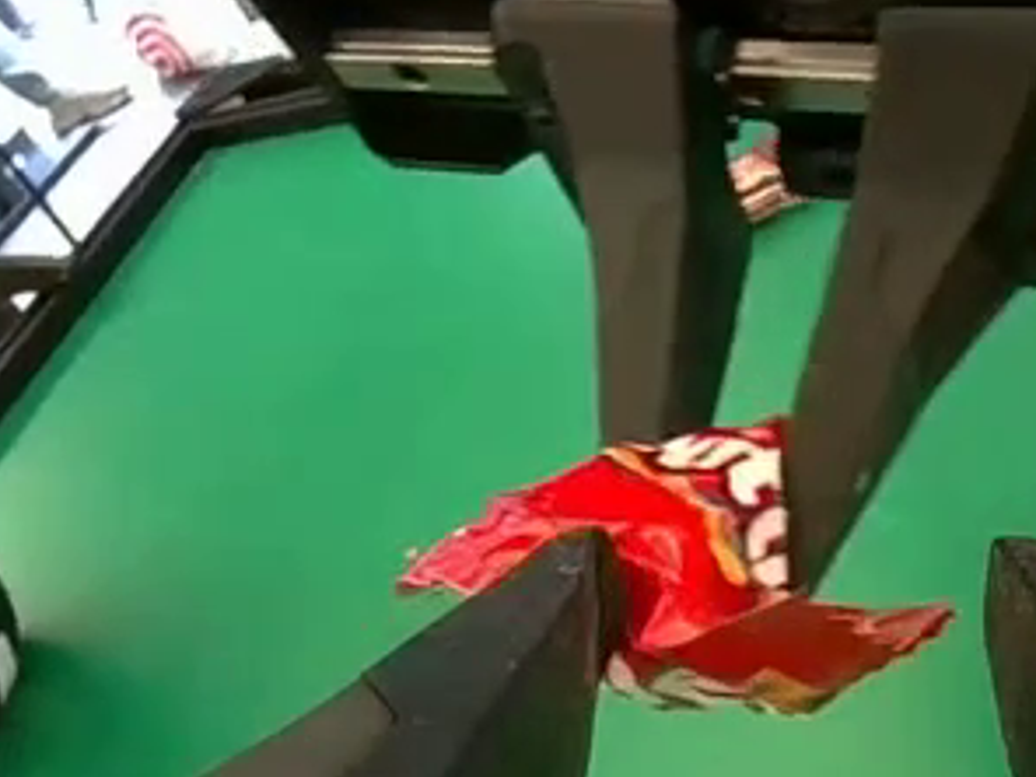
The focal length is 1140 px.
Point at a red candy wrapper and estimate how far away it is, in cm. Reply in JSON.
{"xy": [729, 642], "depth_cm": 11.2}
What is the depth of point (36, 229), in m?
2.751
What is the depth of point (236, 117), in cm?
72.8
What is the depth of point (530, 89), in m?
0.167
